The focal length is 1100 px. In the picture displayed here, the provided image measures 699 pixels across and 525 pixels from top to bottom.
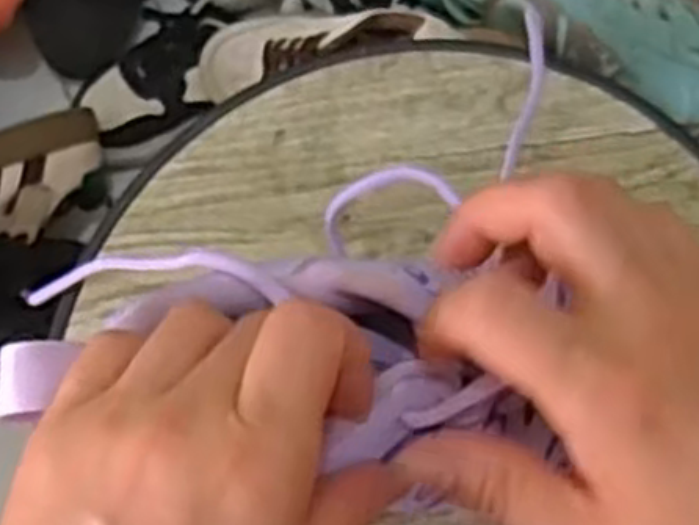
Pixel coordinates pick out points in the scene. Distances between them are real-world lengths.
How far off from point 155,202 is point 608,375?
0.232m

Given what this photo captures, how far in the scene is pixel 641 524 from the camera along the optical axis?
27.0 cm

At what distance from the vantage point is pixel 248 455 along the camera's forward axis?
262mm

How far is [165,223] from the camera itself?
0.442m

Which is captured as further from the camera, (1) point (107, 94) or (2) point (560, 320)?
(1) point (107, 94)

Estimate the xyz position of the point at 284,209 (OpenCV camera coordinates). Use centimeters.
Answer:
(-2.5, -2.1, 43.7)

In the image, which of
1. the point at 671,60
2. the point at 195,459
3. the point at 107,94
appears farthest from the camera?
the point at 107,94

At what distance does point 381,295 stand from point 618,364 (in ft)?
0.267

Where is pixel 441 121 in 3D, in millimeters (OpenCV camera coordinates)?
(37, -57, 437)

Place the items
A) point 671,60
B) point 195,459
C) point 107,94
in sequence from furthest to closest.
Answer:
point 107,94 → point 671,60 → point 195,459

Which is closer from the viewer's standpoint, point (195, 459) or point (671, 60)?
point (195, 459)

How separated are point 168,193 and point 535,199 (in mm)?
202

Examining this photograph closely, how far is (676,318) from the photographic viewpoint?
27.6cm

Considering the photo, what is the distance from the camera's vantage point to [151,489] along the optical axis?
0.855 ft

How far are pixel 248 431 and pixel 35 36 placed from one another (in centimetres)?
69.8

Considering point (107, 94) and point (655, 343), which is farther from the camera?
point (107, 94)

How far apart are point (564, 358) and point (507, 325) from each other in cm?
1.6

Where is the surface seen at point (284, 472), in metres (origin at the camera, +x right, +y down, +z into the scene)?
(-0.014, 0.048, 0.263)

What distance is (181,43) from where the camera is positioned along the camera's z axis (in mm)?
863

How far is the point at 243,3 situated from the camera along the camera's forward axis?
85.8cm

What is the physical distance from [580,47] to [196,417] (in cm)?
53.1

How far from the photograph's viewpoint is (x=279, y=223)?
43.6 centimetres

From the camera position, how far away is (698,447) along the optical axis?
264 mm
